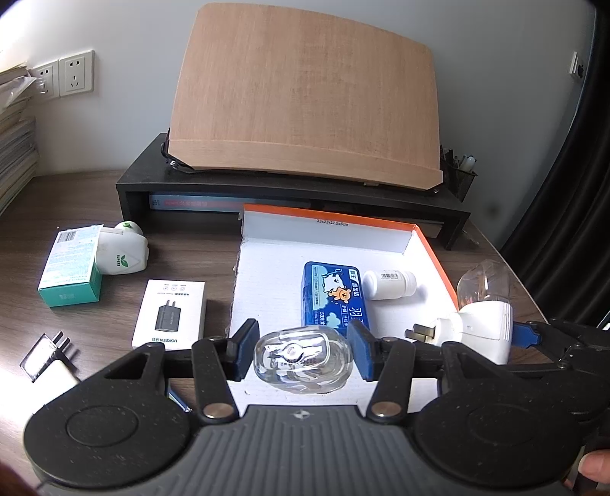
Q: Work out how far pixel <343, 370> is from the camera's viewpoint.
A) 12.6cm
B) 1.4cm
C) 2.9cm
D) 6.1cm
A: A
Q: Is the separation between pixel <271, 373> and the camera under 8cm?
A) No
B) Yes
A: A
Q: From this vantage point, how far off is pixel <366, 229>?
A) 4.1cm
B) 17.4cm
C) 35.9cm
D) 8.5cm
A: C
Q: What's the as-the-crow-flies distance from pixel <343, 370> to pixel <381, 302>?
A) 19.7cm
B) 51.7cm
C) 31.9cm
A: A
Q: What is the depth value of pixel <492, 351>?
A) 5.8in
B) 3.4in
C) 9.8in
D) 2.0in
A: A
